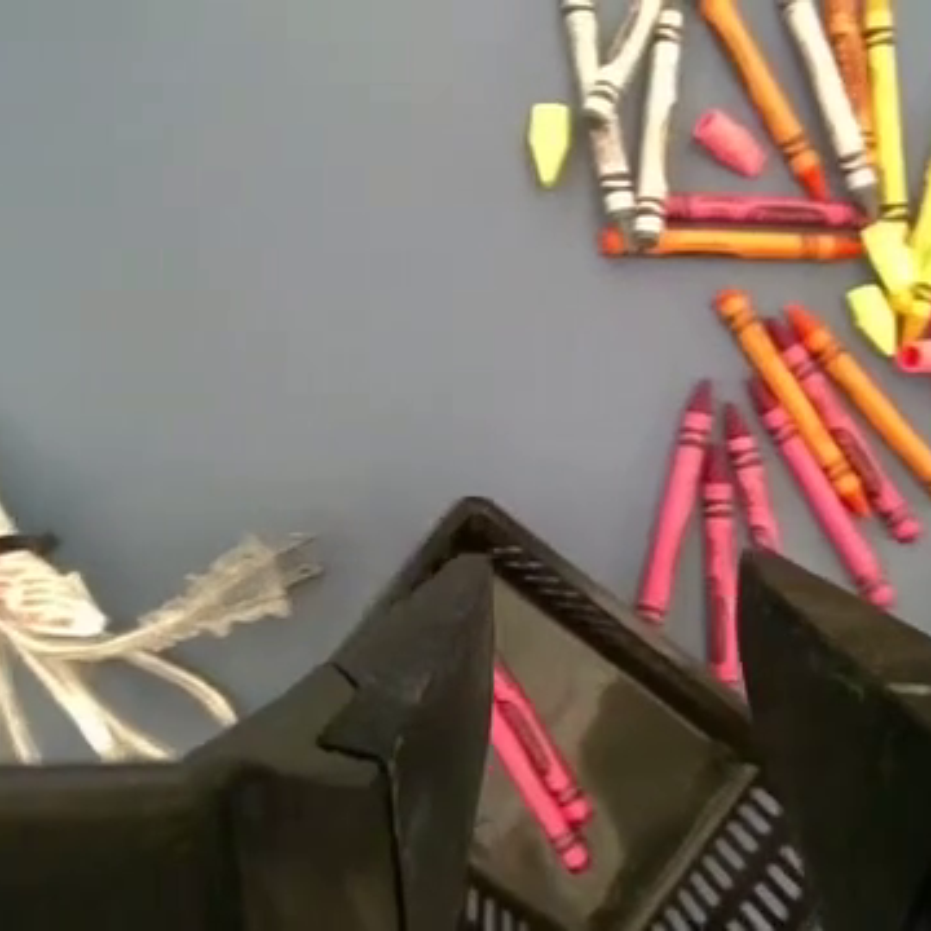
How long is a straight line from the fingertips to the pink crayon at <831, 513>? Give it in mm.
199 millimeters

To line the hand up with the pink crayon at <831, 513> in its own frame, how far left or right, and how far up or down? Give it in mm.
Right by 92 millimeters, down by 61 millimeters

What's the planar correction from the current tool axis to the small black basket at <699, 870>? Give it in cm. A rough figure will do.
Right by 4 centimeters, down by 17 centimeters

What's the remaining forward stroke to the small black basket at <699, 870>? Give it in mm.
114 millimeters

